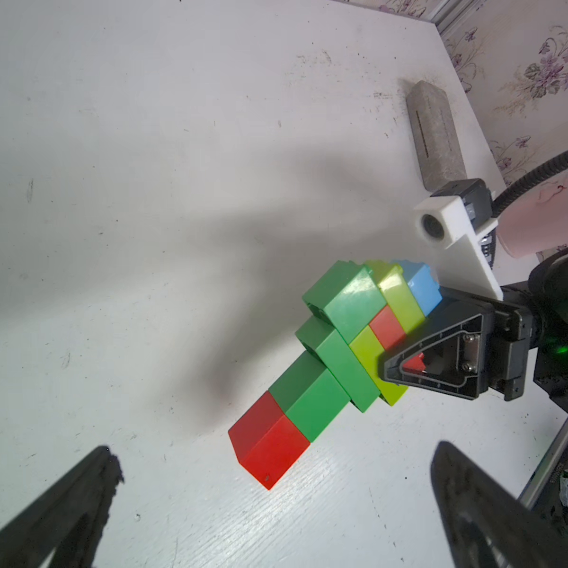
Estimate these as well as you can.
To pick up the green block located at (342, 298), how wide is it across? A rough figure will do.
4 cm
